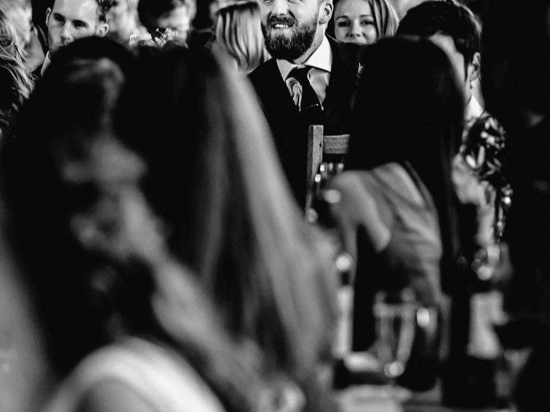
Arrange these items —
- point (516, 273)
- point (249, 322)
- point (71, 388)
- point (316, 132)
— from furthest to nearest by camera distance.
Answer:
point (316, 132)
point (516, 273)
point (249, 322)
point (71, 388)

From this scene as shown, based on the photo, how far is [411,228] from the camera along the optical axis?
20.2 feet

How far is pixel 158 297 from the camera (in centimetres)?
400

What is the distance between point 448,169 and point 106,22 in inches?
191

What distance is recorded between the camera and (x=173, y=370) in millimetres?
3739

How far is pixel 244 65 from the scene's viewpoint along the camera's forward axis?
35.7ft

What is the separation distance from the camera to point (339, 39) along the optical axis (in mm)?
11161

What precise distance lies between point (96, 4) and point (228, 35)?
64 centimetres

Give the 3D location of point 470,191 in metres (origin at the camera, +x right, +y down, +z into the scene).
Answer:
(0.49, -0.04, 6.81)

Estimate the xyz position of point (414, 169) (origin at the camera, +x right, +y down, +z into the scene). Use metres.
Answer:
(0.32, -0.08, 6.17)

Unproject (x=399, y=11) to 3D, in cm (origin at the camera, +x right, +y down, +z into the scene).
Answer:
(62, -98, 1358)

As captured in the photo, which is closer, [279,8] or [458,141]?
[458,141]

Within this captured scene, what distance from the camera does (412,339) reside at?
17.9 feet

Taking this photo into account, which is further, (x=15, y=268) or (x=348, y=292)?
(x=348, y=292)

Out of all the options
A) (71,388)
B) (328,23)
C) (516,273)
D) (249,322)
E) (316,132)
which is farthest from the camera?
(328,23)

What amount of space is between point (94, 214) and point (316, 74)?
5.84m

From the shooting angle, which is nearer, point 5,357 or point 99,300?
point 99,300

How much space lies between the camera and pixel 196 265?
13.9ft

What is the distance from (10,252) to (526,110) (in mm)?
1671

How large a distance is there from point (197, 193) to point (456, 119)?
197cm

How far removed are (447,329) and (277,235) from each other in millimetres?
1201

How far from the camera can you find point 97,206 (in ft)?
14.0

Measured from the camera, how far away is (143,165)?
4.40 metres
